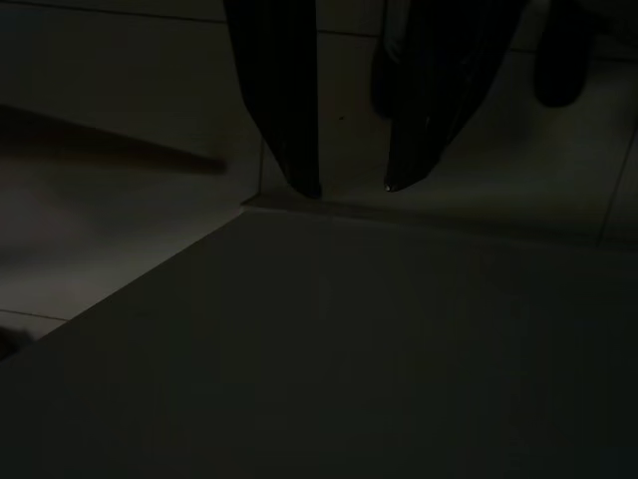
Range to the spot at <289, 168>?
Answer:
Approximately 8.8 centimetres.
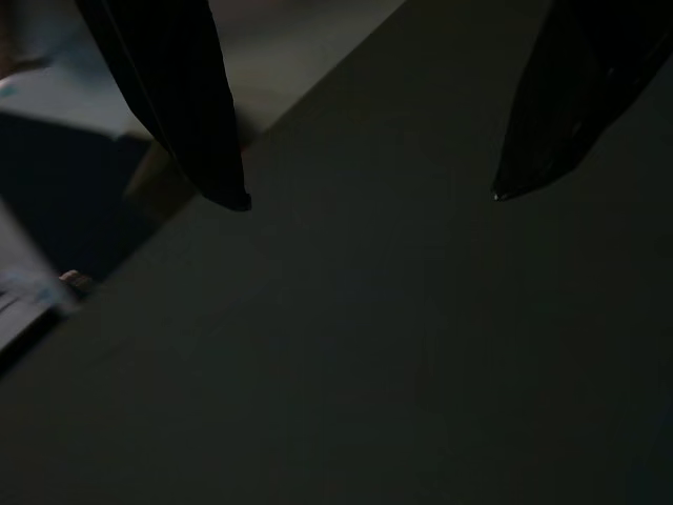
Range to the spot at <564, 141>?
Answer:
Approximately 8.1 centimetres.
